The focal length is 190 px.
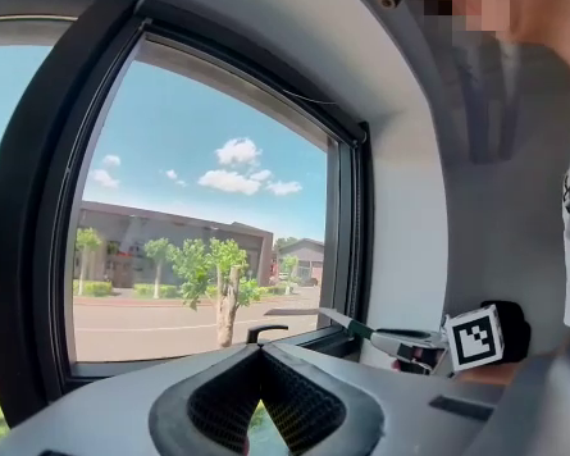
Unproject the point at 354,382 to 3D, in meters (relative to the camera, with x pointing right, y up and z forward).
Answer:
(0.028, -0.058, 0.059)

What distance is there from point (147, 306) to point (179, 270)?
0.344ft

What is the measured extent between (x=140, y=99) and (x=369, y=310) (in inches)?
36.98

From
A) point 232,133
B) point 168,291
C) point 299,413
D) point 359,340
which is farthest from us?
point 359,340

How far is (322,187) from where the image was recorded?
2.488 feet

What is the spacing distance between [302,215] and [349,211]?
19.7 cm

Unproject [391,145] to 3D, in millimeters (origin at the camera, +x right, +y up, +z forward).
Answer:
(420, 328, 708)

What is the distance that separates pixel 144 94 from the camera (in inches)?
13.38

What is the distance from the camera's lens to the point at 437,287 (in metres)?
0.516

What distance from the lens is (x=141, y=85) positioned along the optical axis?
1.094 ft

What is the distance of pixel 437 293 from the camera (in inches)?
20.10

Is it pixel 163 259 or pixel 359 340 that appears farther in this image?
pixel 359 340

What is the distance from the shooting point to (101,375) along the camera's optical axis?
0.187 m

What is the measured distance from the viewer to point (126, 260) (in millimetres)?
306

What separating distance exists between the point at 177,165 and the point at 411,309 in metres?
0.796

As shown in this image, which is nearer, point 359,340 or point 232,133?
point 232,133

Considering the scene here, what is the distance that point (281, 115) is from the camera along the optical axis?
0.629m

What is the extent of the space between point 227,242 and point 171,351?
29.7 cm

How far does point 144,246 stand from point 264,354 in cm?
37.2

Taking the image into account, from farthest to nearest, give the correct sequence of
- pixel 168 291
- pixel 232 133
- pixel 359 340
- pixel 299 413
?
pixel 359 340, pixel 232 133, pixel 168 291, pixel 299 413

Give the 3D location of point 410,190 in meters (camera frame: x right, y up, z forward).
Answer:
(0.443, 0.139, 0.636)

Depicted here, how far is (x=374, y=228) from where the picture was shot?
2.339ft

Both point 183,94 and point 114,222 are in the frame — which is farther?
point 183,94
